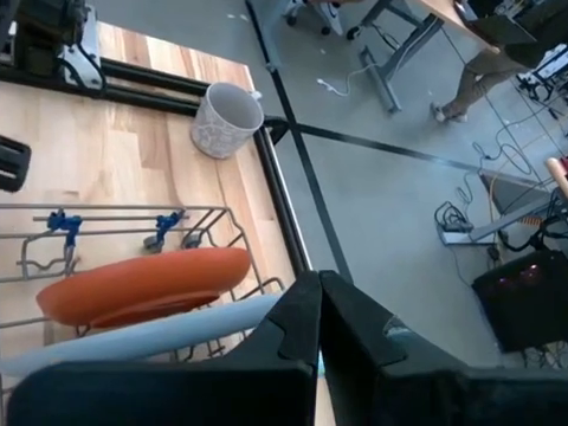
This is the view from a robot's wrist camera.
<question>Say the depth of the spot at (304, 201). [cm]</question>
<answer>It's 187.8 centimetres away.</answer>
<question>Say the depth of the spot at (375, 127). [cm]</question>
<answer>It's 263.7 centimetres away.</answer>
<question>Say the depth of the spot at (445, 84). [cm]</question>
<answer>It's 380.6 centimetres away.</answer>
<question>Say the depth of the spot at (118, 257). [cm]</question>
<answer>It's 48.5 centimetres away.</answer>
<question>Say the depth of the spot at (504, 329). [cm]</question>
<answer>It's 216.4 centimetres away.</answer>
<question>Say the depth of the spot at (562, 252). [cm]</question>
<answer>It's 206.8 centimetres away.</answer>
